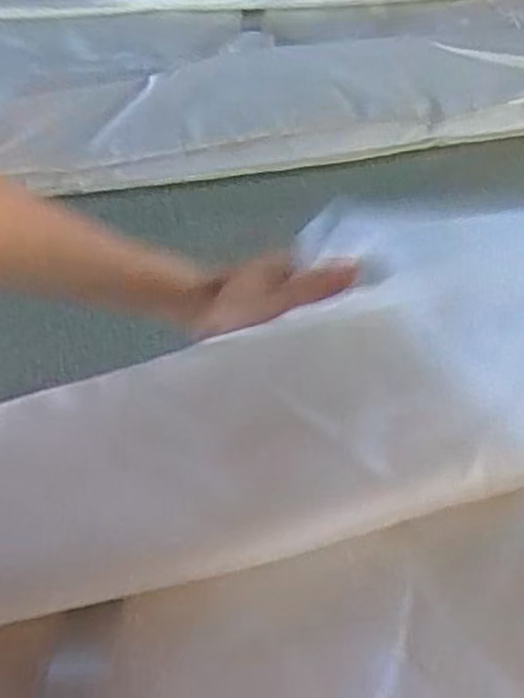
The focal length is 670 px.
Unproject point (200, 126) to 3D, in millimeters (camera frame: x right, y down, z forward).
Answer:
(-55, -209, 667)

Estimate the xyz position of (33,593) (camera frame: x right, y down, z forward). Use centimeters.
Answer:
(-9.4, 10.3, 29.1)

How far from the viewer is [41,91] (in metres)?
0.724

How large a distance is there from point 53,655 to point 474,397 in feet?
0.705

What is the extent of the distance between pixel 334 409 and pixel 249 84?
489 mm

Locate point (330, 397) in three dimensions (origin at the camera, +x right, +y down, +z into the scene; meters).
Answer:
(0.033, 0.024, 0.317)

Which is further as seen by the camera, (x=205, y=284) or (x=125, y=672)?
(x=205, y=284)

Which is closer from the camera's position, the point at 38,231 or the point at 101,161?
the point at 38,231

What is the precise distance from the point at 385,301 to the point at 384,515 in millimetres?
125

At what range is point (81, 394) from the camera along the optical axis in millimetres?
347

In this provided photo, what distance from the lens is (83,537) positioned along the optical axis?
0.295m

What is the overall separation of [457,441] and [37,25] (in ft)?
2.400

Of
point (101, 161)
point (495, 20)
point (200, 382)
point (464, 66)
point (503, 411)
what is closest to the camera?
point (503, 411)

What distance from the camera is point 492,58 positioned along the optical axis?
70.9cm

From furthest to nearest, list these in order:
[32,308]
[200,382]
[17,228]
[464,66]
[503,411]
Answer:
[464,66], [32,308], [17,228], [200,382], [503,411]

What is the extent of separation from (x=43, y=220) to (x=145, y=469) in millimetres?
175

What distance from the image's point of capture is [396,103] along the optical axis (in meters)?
0.705

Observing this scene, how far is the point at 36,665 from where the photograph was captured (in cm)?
29.5

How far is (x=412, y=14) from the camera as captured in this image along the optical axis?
2.747 ft

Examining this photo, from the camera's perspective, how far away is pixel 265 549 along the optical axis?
28.2 centimetres

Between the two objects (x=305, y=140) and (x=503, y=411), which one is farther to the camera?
(x=305, y=140)

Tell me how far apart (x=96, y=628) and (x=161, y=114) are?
1.674 ft

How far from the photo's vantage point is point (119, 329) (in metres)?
0.534
